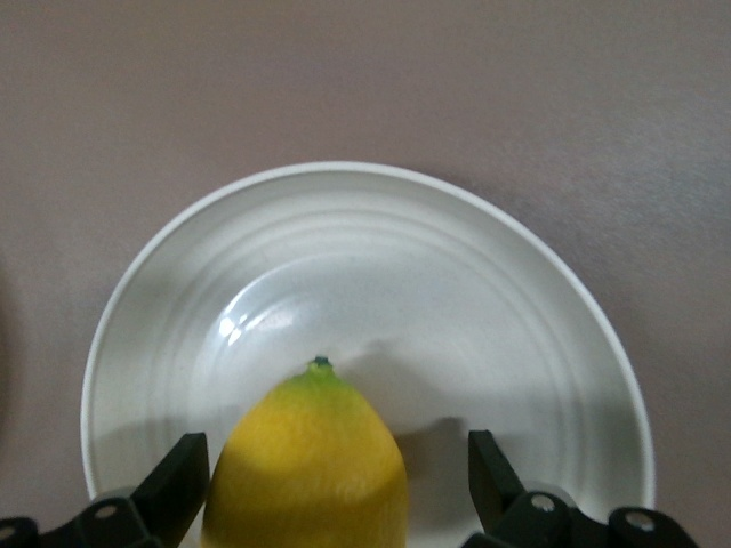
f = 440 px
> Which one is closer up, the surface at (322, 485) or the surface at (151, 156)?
the surface at (322, 485)
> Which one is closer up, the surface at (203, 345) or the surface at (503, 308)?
the surface at (503, 308)
